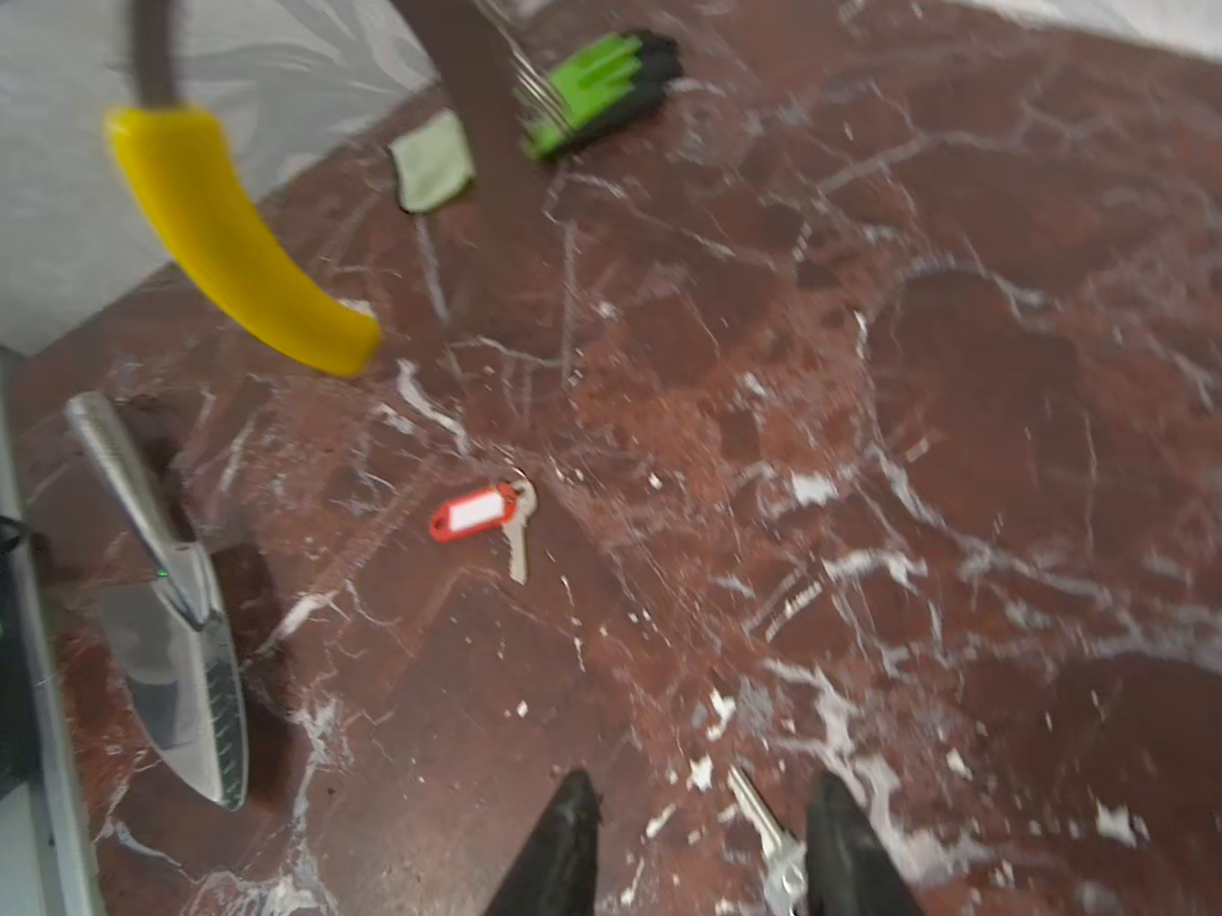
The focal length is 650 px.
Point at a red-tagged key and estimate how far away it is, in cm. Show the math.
Position in the image: (482, 511)
Edge pixels: (430, 526), (517, 500)
Span in pixels = sqrt((517 - 430)^2 + (526 - 500)^2) = 91 px
Real span ≈ 5.0 cm
Distance = focal length * real span / span in pixels = 650 * 5.0 / 91 = 35.7 cm
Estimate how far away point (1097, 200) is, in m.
0.359
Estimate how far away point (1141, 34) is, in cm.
45.0
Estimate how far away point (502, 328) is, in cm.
41.2
